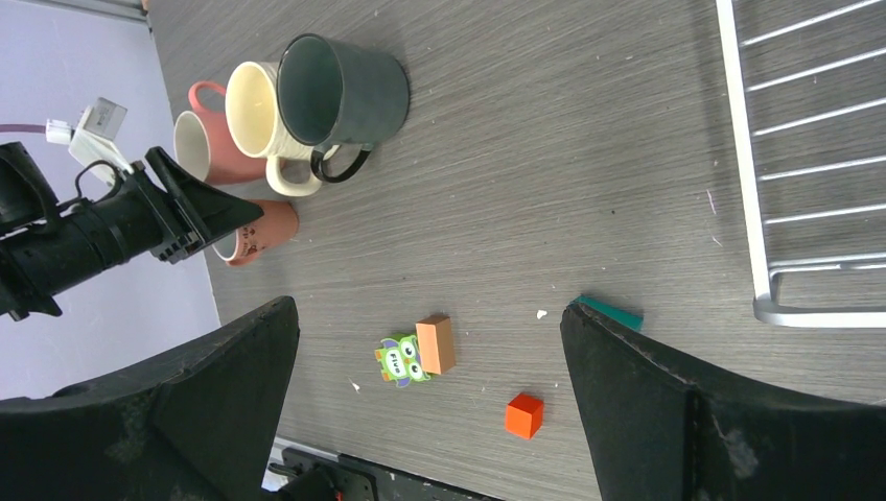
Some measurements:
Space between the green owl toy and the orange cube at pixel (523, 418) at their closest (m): 0.093 m
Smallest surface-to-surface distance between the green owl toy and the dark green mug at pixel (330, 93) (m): 0.165 m
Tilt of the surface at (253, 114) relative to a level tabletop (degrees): 53 deg
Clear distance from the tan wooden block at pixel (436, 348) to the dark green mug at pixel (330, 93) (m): 0.146 m
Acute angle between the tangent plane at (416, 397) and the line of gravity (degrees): 90 deg
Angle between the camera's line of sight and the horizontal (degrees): 52 deg
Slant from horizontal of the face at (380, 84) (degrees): 86 deg
